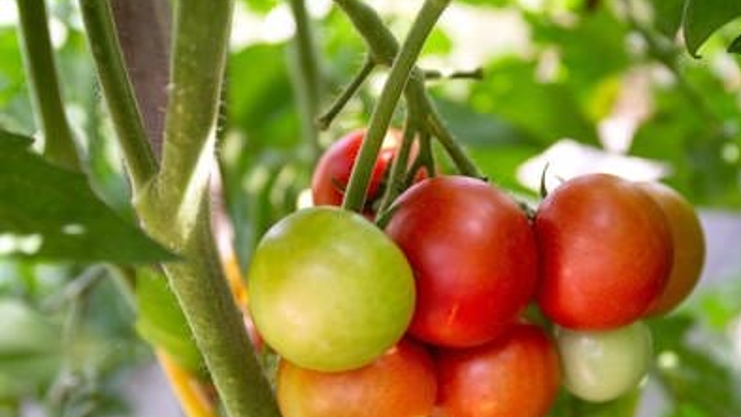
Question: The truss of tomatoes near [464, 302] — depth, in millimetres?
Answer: 571

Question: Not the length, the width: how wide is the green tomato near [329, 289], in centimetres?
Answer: 4.8

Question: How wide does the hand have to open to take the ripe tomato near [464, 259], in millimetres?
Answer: 51

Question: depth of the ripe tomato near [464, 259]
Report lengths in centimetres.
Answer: 57.2

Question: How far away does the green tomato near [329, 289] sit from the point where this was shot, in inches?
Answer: 21.2

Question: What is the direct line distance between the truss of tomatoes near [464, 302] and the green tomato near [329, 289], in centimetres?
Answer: 5.1

